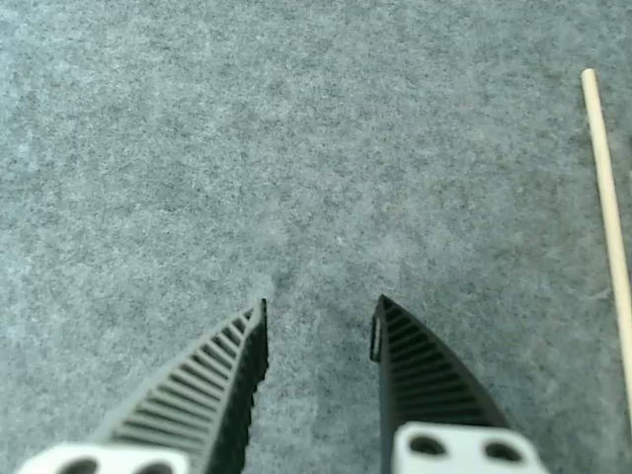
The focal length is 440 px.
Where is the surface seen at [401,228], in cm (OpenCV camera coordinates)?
(3.7, -0.4, 19.2)

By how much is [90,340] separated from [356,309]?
0.11m

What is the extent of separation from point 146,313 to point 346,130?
11.8 cm

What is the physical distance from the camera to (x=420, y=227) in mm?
192

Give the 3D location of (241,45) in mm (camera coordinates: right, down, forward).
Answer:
(-36, -95, 221)

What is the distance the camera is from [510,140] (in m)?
0.20

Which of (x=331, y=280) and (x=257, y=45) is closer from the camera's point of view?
(x=331, y=280)

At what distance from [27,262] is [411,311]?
0.16m

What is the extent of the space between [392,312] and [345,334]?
5.7 centimetres

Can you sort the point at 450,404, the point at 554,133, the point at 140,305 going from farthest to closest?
the point at 554,133
the point at 140,305
the point at 450,404

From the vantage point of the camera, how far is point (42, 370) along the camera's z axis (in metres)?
0.18

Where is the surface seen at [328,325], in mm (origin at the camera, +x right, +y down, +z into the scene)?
(6, 36, 181)

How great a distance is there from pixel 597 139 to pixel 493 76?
0.06 metres

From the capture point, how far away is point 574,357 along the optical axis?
176mm

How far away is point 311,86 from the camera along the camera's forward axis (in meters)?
0.21

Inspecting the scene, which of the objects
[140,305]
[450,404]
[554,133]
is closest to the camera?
[450,404]

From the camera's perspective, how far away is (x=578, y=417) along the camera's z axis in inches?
6.67

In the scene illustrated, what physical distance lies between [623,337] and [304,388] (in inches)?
5.00

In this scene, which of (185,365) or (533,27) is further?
(533,27)

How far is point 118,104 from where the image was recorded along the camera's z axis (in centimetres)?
21.1

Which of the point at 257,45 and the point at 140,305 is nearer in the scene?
the point at 140,305

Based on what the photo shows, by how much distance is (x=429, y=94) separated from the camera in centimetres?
21.2

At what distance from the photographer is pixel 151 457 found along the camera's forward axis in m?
0.07
